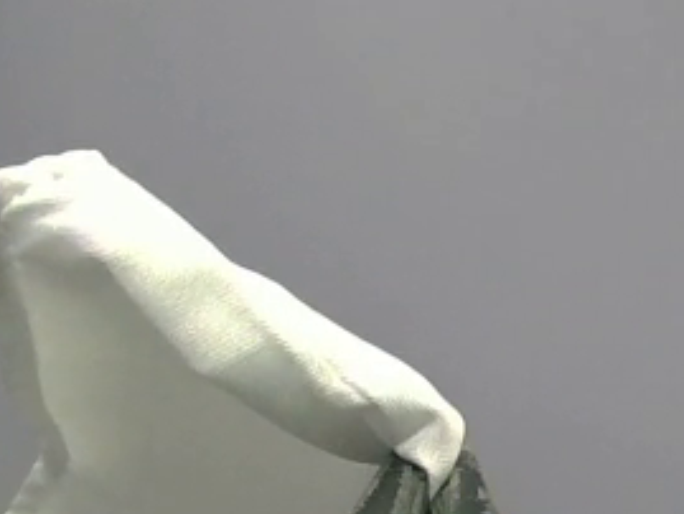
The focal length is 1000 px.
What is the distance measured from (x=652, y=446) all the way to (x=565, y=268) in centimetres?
17.6

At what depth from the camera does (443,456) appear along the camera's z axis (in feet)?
0.450

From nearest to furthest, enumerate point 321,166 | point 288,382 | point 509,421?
point 288,382 → point 321,166 → point 509,421

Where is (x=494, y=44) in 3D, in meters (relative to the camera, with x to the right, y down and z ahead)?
(0.106, -0.144, 0.687)

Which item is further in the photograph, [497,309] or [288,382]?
[497,309]

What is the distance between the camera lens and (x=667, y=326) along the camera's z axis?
0.752 meters

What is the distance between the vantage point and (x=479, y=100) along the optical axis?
0.697m

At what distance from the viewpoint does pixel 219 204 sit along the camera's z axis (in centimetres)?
71.4

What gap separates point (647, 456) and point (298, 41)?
1.391 feet

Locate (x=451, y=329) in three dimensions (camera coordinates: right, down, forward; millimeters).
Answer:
(84, 55, 747)

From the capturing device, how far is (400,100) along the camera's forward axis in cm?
69.7

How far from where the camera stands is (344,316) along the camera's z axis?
74.1cm

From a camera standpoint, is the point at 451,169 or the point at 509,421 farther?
the point at 509,421

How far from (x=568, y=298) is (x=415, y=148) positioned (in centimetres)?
16.3

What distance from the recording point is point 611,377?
76.3 centimetres

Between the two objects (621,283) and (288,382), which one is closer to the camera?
(288,382)

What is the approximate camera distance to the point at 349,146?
0.705 meters

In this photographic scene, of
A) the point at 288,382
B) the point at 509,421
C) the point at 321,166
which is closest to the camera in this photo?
the point at 288,382

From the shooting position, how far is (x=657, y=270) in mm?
738

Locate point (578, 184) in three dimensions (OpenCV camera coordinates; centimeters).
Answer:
(17.3, -5.3, 71.7)

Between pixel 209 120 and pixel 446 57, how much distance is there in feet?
0.542

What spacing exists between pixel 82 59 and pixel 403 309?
0.274 metres

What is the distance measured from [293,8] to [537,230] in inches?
9.01
